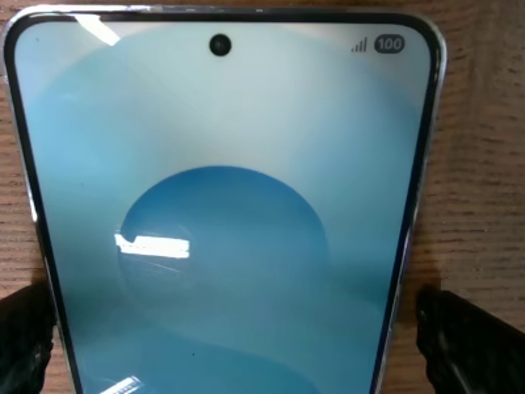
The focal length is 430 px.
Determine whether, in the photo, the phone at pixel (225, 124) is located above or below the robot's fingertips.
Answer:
above
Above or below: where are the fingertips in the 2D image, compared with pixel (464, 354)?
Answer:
above
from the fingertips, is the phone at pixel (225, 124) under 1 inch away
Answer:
no
